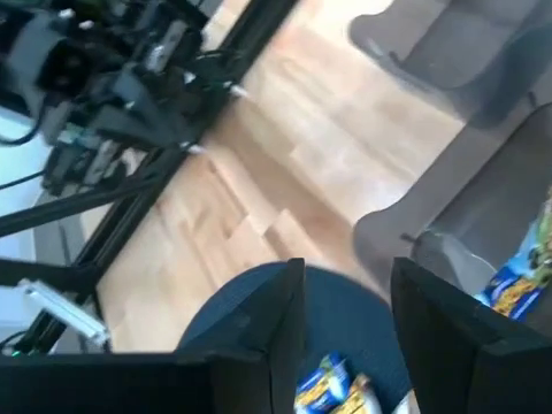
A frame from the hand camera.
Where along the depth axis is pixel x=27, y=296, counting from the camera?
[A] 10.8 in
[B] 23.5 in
[B] 23.5 in

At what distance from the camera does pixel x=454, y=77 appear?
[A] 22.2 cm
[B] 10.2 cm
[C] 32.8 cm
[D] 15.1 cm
[C] 32.8 cm

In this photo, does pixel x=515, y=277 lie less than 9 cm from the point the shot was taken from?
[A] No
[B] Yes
[A] No

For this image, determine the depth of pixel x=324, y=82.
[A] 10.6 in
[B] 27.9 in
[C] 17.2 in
[C] 17.2 in

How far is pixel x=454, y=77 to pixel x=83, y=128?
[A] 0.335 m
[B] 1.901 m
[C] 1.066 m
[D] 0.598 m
[A] 0.335 m

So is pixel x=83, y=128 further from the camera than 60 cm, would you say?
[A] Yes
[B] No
[B] No

